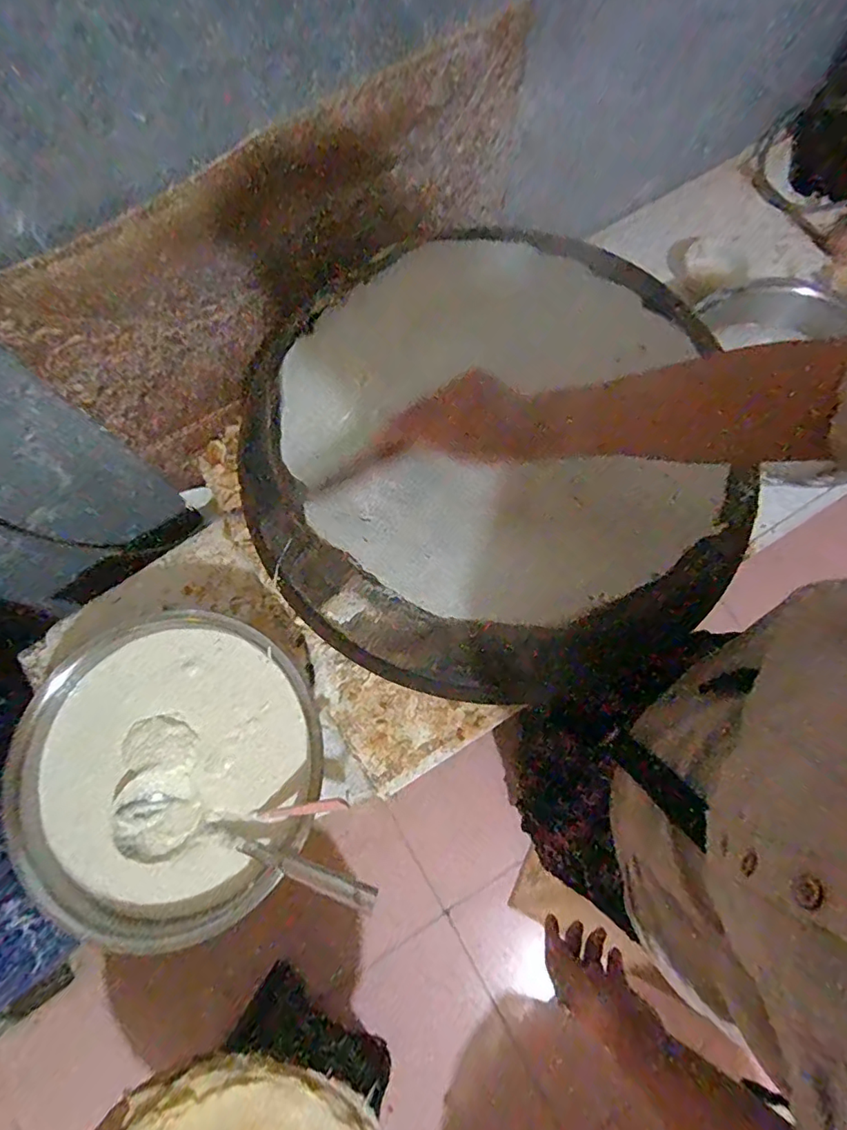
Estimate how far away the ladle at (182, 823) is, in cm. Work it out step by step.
Edge pixels: (112, 829), (377, 889)
Physical size: about 33.1 cm
Size in pixels = sqrt((377 - 112)^2 + (889 - 829)^2) = 272 px
Focal length: about 530 px
Depth = focal length * physical size / size in pixels = 530 * 33.1 / 272 = 64.5 cm
